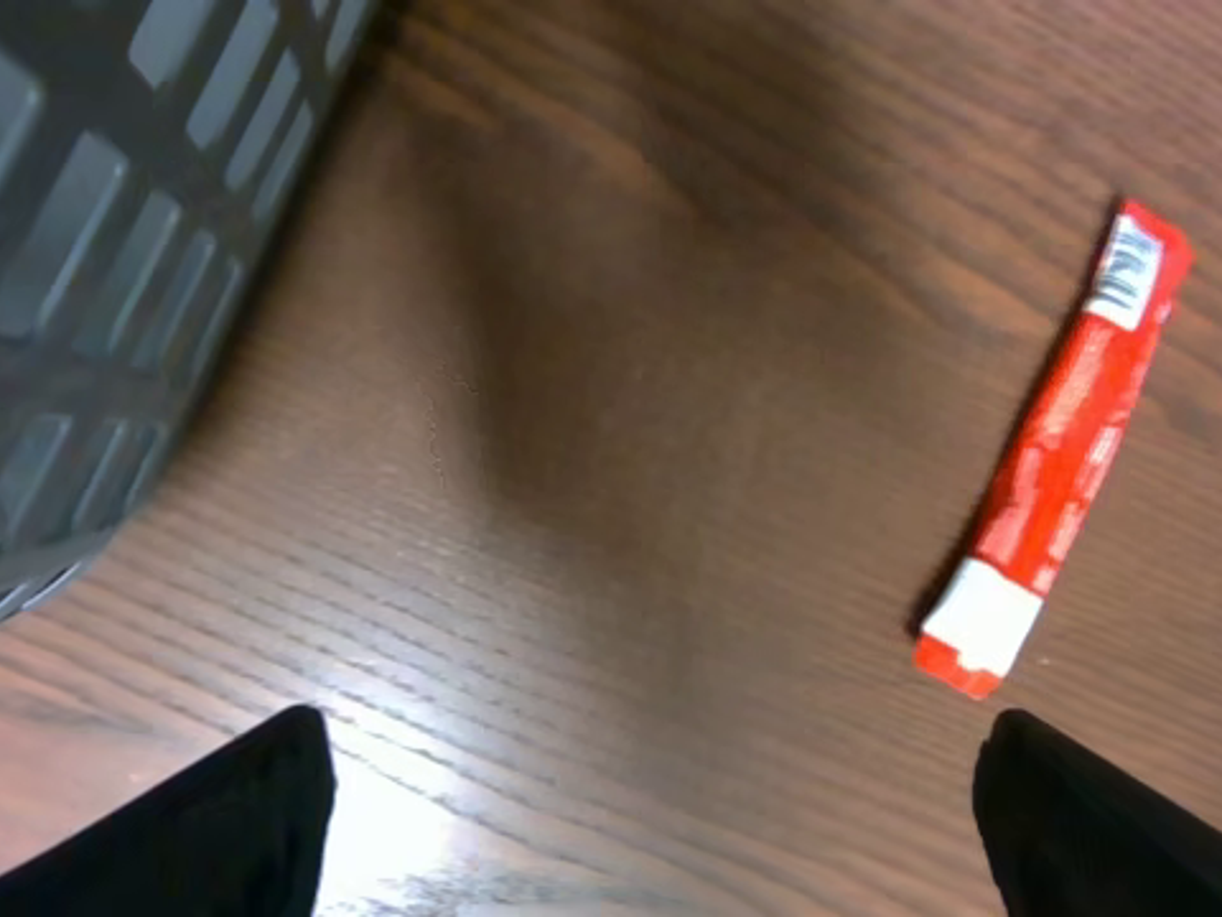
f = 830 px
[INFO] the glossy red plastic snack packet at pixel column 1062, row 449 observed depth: 24.1 cm
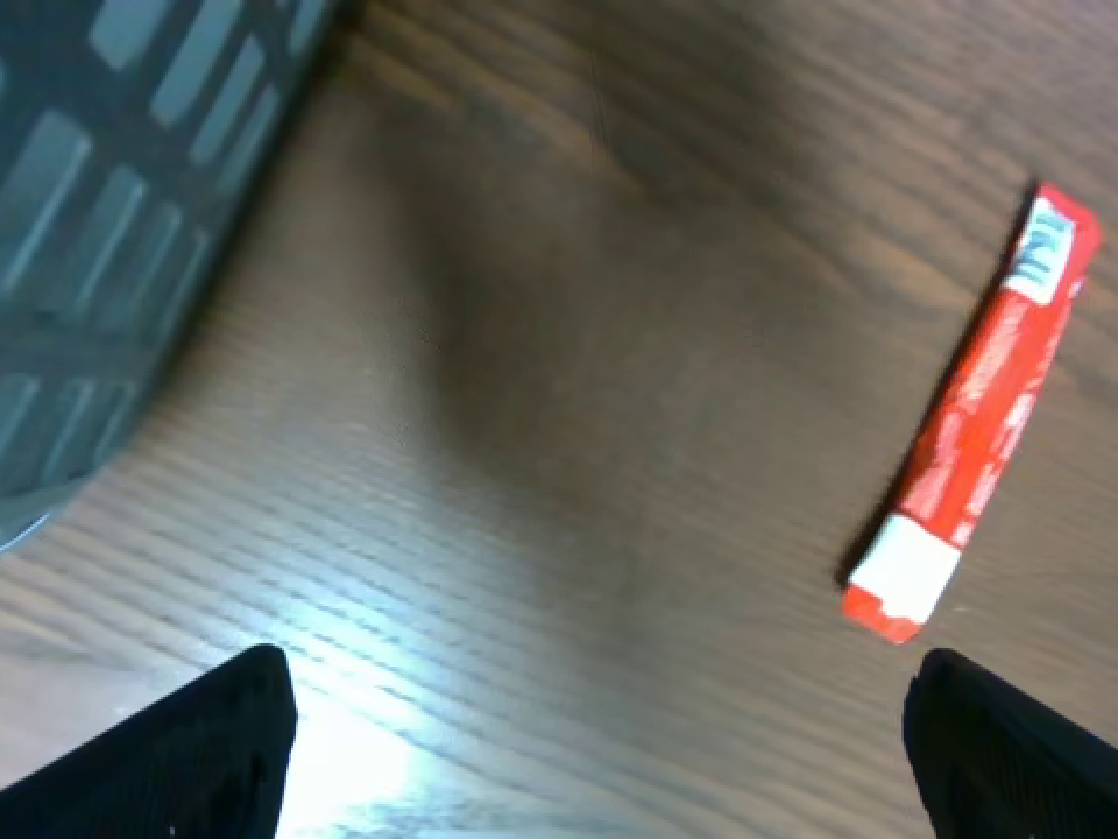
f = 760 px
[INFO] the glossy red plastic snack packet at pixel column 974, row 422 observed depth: 23.8 cm
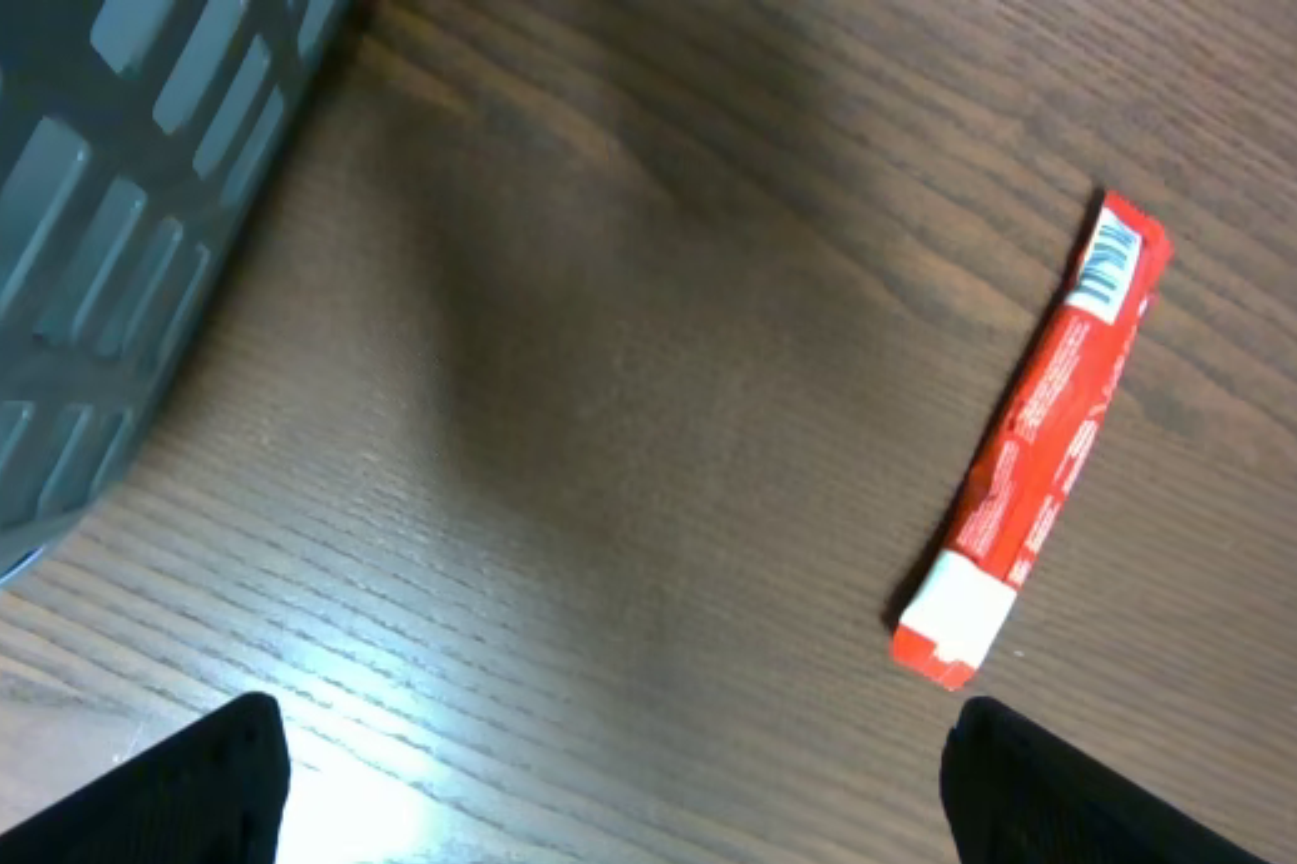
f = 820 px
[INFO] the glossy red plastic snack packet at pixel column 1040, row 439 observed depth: 23.7 cm
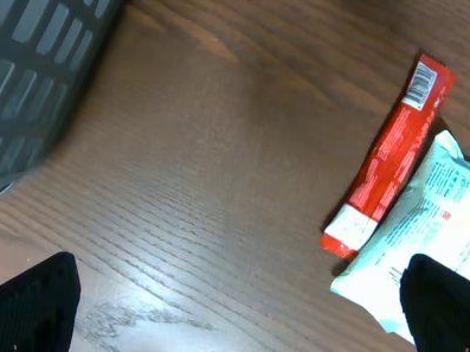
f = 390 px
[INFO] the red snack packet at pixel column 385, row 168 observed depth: 26.8 cm
